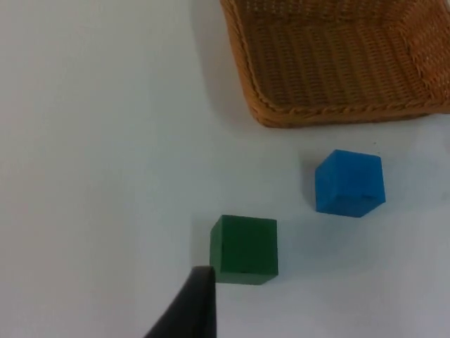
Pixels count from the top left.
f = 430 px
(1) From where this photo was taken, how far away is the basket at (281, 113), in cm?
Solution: Roughly 40.7 cm from the viewpoint.
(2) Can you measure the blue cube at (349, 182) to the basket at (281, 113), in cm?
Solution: About 9.2 cm, straight-line.
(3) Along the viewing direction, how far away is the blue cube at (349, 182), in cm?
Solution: Roughly 41.1 cm from the viewpoint.
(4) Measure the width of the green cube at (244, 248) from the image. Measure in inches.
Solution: Around 2.4 in, I'd say.
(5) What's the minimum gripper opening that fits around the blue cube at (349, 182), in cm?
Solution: 6.7 cm
